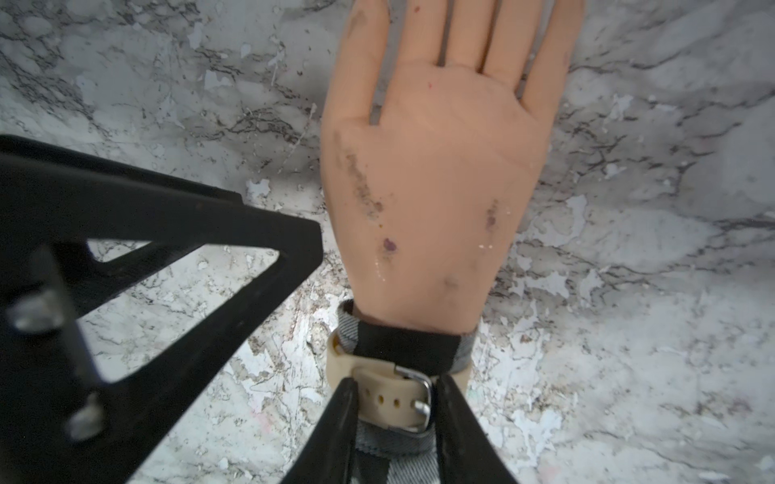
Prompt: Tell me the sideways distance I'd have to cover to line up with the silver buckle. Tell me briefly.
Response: From here, 0.9 cm right.

